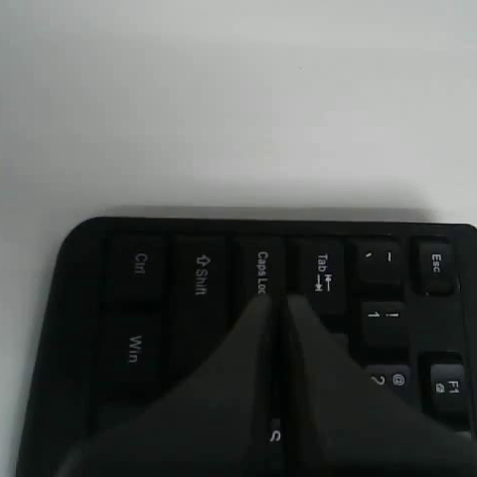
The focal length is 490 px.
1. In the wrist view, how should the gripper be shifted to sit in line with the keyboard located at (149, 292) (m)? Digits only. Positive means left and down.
(+0.038, -0.001)
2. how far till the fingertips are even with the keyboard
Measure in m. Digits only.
0.030
